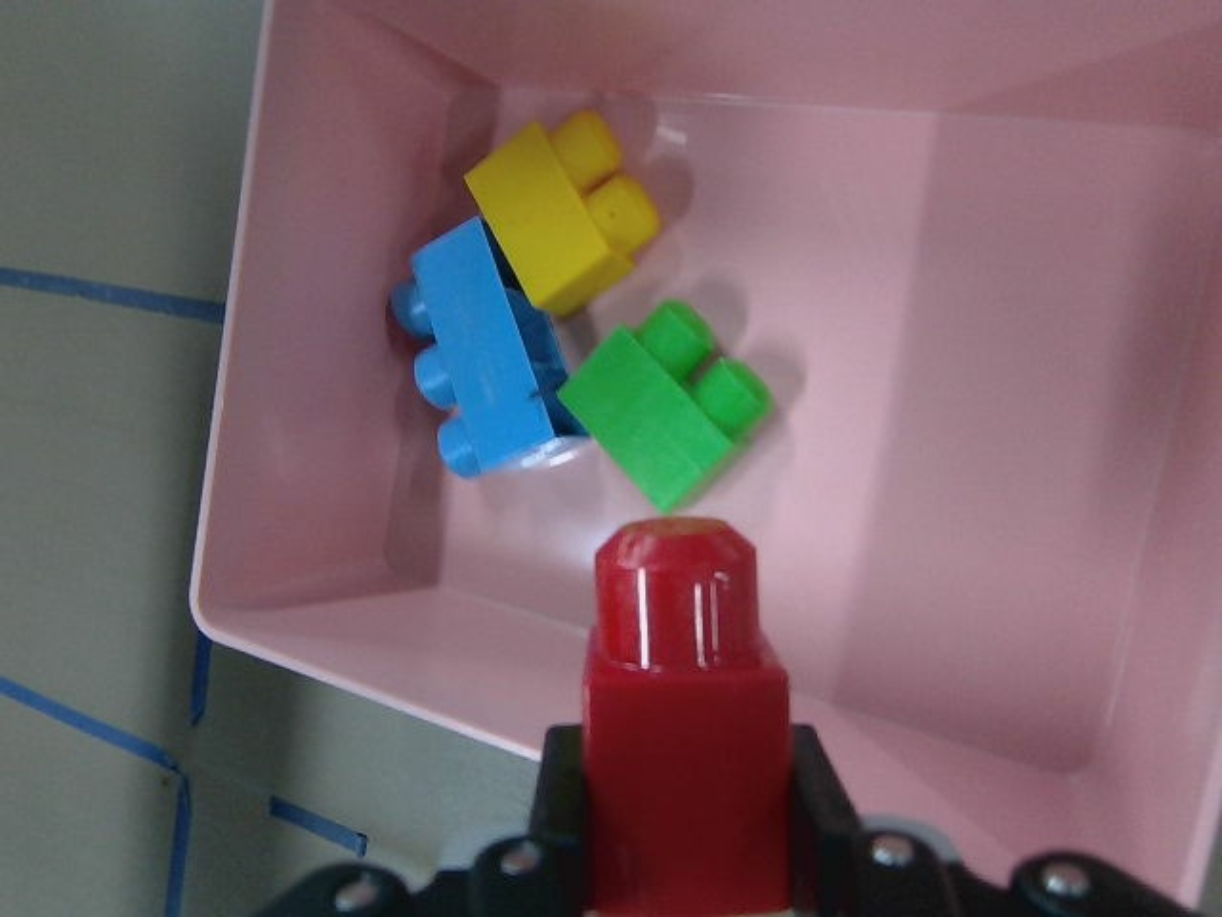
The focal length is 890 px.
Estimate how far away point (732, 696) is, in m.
0.131
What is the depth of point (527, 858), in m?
0.112
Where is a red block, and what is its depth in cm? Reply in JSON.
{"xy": [684, 749], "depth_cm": 13.1}
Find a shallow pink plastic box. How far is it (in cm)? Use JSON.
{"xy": [944, 211], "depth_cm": 32.0}
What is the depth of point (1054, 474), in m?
0.309
